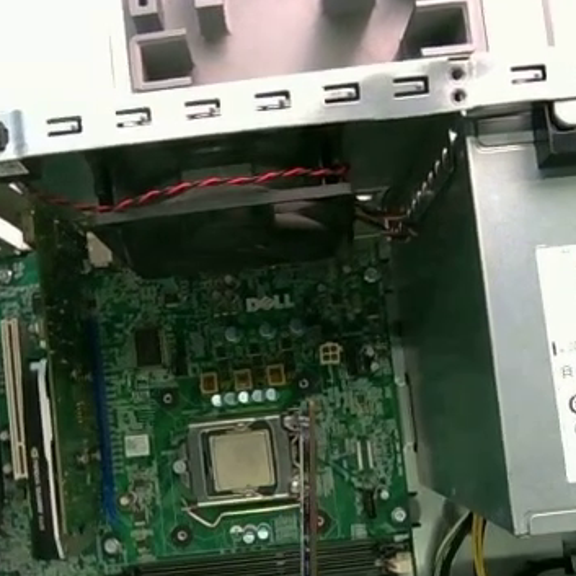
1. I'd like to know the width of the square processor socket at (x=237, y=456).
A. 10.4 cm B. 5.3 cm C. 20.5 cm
B.
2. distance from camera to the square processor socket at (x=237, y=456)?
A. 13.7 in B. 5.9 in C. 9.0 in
A.
